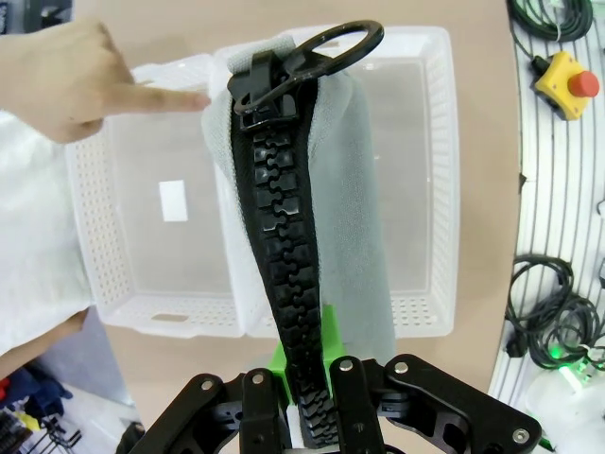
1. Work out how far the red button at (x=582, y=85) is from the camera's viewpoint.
31.0 centimetres
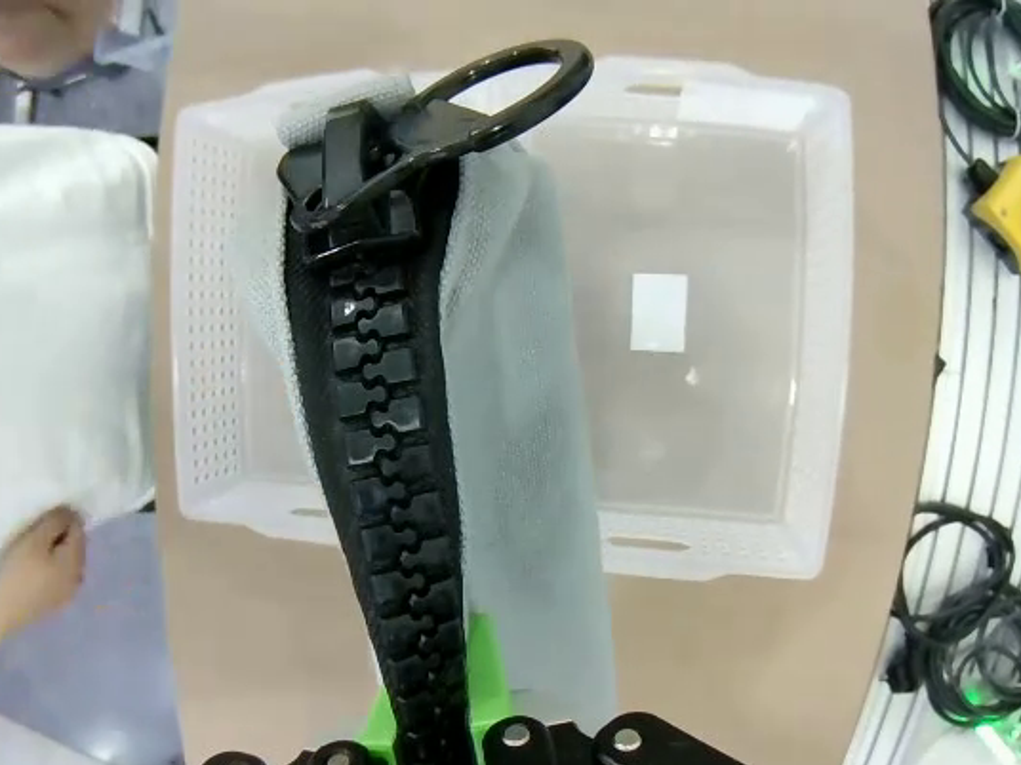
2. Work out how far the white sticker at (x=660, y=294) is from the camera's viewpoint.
42.4 centimetres
